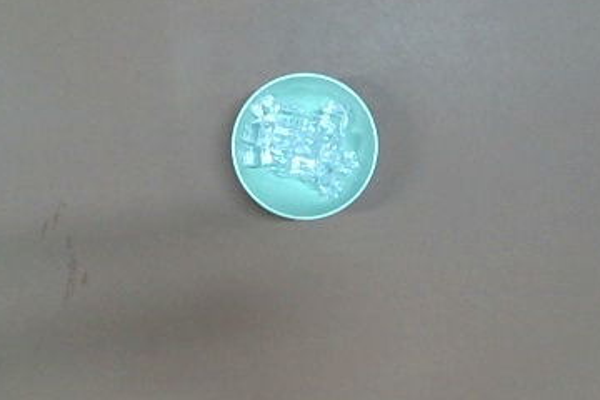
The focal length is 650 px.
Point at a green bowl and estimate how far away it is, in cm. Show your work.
Position in the image: (290, 199)
Edges: (232, 146), (377, 146)
Size in pixels = 377 - 232 = 145 px
True size ≈ 13.6 cm
Distance from the camera = focal length * true size / size in pixels = 650 * 13.6 / 145 = 61.0 cm
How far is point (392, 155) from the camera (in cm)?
64.5
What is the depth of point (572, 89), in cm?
63.7
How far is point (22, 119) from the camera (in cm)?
63.5
